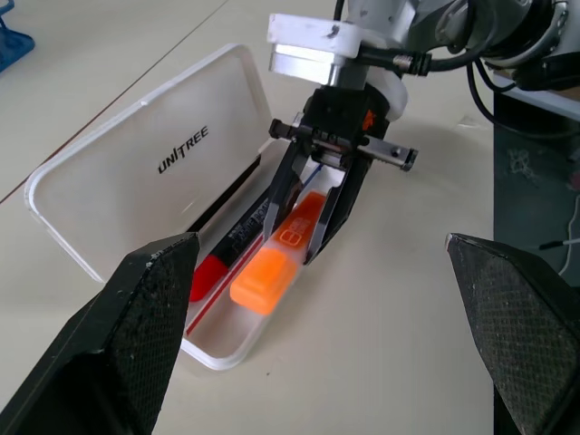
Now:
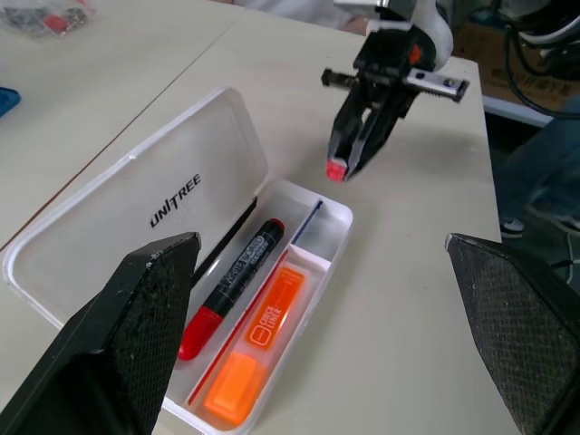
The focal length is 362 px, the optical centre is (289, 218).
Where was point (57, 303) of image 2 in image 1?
[72, 233]
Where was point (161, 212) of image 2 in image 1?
[169, 160]
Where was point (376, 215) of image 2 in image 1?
[376, 178]
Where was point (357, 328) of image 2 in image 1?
[348, 281]
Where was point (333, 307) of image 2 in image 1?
[327, 261]
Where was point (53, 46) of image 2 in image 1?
out of view
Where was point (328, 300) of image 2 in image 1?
[323, 254]
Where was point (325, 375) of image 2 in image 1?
[315, 320]
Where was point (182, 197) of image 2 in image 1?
[189, 147]
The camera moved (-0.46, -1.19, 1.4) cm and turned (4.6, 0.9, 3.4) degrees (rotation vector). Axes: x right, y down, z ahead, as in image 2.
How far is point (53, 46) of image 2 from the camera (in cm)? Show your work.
Match in image 1: out of view, so can't triangulate
Estimated depth ≈ 46.2 cm
